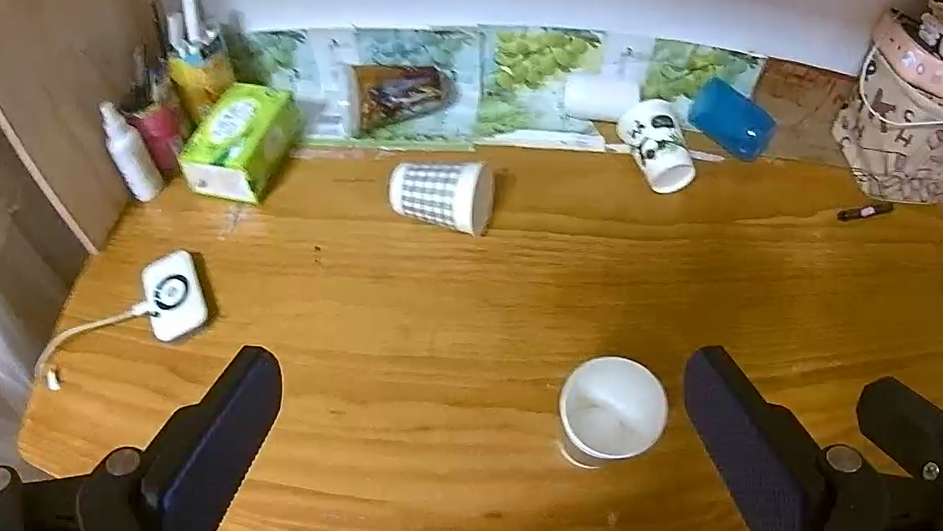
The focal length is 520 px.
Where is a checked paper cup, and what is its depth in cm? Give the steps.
Pixel: (440, 195)
Opposite edges: (441, 161), (441, 227)
Span in pixels = 227 - 161 = 66 px
Real span ≈ 6.2 cm
Distance from the camera = focal length · real span / span in pixels = 520 · 6.2 / 66 = 48.8 cm
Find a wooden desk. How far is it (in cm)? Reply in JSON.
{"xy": [476, 302], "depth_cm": 45.7}
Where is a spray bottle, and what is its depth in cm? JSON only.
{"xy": [132, 161], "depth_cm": 48.9}
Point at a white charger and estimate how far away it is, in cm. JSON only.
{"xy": [174, 295], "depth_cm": 42.9}
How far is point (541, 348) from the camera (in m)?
0.426
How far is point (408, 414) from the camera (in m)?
0.386
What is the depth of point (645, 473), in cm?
35.1
